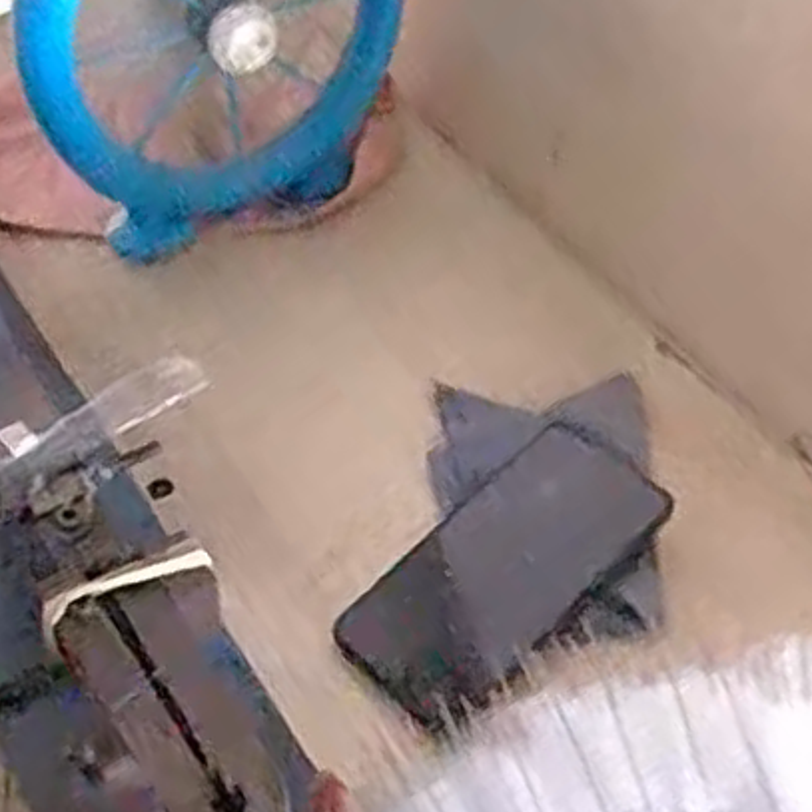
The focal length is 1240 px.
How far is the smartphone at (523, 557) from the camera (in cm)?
58.4
